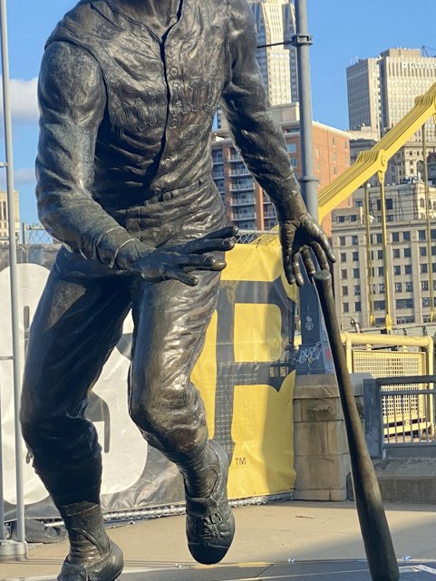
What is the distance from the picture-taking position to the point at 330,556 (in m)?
8.89

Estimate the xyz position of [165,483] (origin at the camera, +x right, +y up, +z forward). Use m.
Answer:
(-0.47, -1.72, 11.57)

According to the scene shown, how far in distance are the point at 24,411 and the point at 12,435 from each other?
530 cm

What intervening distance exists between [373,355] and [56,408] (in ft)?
48.2

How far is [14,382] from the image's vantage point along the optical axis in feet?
31.0

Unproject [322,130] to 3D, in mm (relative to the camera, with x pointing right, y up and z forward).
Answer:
(6096, 9375, 76585)

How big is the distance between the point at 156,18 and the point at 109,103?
438 mm

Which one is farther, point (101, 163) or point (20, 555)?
point (20, 555)

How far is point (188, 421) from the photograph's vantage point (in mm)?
4840

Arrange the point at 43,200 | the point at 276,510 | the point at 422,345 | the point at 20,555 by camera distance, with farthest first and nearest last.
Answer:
the point at 422,345 > the point at 276,510 > the point at 20,555 > the point at 43,200

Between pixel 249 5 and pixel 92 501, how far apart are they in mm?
2203

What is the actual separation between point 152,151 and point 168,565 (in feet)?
13.7

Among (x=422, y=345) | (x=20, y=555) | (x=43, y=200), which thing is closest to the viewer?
(x=43, y=200)

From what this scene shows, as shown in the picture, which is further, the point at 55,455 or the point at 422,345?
the point at 422,345

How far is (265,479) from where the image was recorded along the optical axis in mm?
12307

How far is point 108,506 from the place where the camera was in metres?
11.1

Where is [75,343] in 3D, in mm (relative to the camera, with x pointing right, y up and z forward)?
(-556, -206, 5095)

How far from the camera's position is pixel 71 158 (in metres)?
4.68

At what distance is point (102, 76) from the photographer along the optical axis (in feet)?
16.0

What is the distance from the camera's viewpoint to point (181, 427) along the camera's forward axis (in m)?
4.82

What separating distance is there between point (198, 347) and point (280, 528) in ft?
19.3

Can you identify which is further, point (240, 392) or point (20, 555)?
point (240, 392)

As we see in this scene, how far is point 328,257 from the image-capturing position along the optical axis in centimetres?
580
